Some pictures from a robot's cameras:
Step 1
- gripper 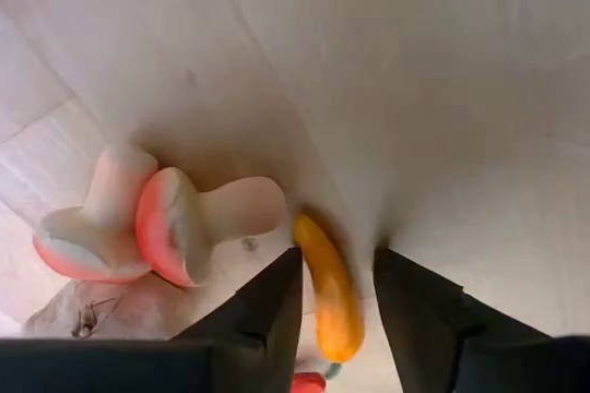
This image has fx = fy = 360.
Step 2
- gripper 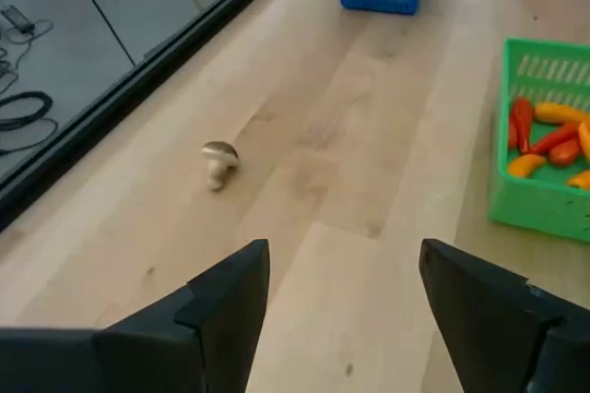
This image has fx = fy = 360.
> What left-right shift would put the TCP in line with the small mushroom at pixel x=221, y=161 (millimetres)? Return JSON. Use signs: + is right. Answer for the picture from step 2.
{"right_mm": -79}
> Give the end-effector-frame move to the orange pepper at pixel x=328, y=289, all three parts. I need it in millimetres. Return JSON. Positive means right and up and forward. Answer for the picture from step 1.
{"right_mm": -6, "up_mm": -4, "forward_mm": -9}
